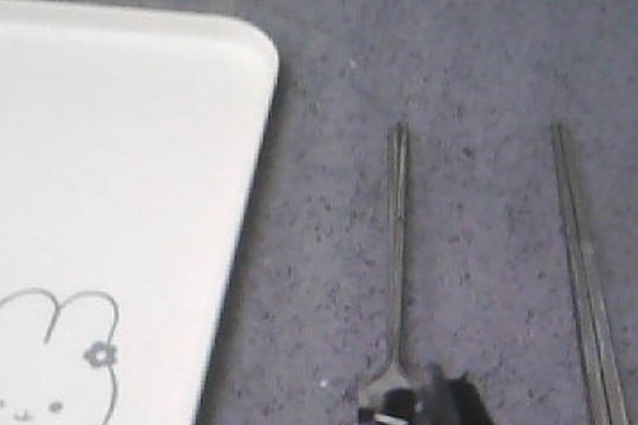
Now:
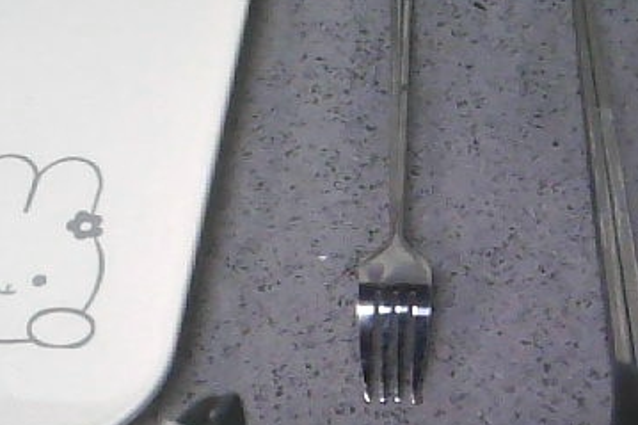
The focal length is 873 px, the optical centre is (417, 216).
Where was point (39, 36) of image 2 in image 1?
[67, 182]
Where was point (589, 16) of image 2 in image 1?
[569, 161]
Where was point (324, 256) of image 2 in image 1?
[324, 382]
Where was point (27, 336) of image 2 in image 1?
out of view
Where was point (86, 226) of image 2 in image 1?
[101, 356]
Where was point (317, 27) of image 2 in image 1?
[320, 172]
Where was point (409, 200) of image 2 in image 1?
[405, 328]
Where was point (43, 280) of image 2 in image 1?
[59, 406]
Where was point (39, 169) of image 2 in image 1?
[60, 303]
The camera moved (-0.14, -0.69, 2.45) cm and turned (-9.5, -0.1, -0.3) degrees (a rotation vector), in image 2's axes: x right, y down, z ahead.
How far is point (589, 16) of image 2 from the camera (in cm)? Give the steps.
In image 1: (569, 161)
Lens distortion: small
Corrected for the turn = (569, 161) rotated by (9.5, 0.1, 0.3) degrees = (575, 14)
Parallax in x = 575 - 589 = -14 px
Pixels from centre = 575 - 417 = 158 px
Depth = (focal length * move right - pixels from centre * move ahead) / parallax = (873 * (-0.14) - 158 * 2.45) / (-14) = (-122.22 - 387.1) / (-14) = -509.32 / (-14) = 36.4 cm
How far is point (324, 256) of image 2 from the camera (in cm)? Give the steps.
In image 1: (324, 382)
Lens distortion: small
Corrected for the turn = (324, 382) rotated by (9.5, 0.1, 0.3) degrees = (327, 235)
Parallax in y = 235 - 256 = -21 px
Pixels from centre = 235 - 216 = 19 px
Depth = (focal length * move down - pixels from centre * move ahead) / parallax = (873 * (-0.69) - 19 * 2.45) / (-21) = (-602.37 - 46.55) / (-21) = -648.92 / (-21) = 30.9 cm
